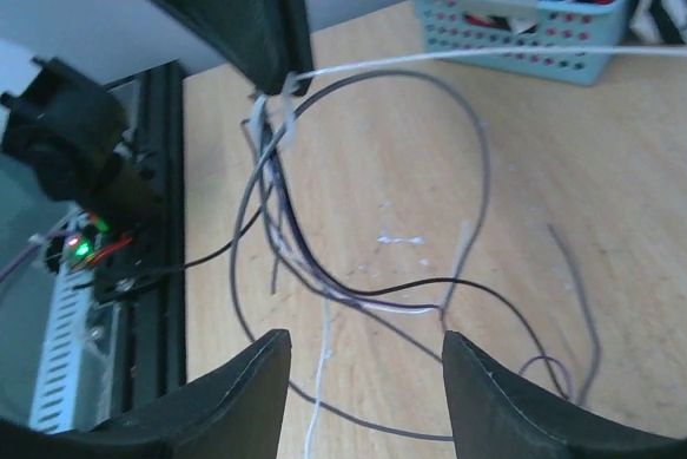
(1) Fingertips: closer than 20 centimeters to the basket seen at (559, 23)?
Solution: No.
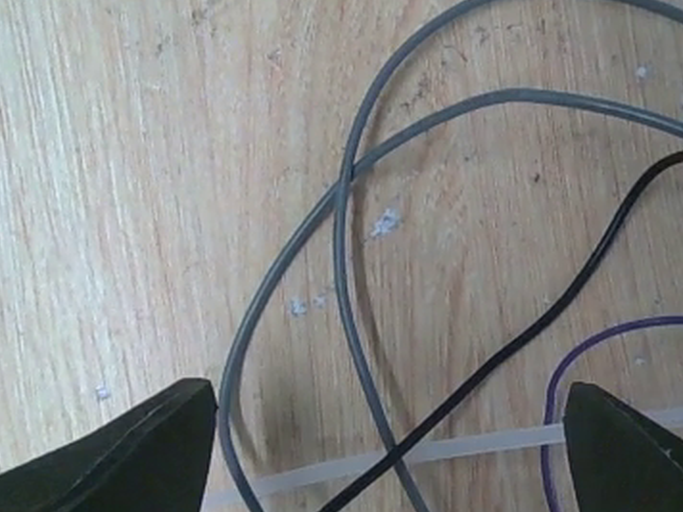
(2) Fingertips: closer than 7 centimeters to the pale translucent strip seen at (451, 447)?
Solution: Yes.
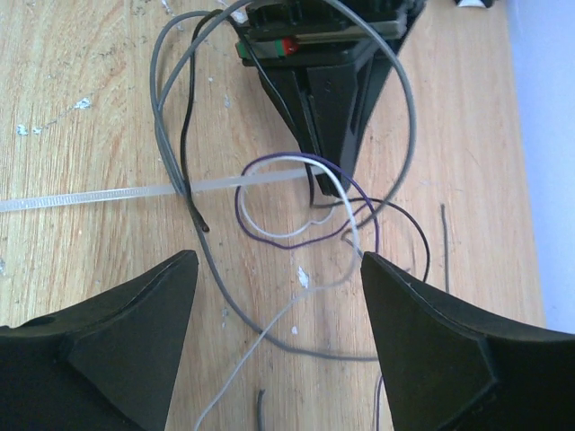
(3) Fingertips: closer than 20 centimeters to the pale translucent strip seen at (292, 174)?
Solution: Yes.
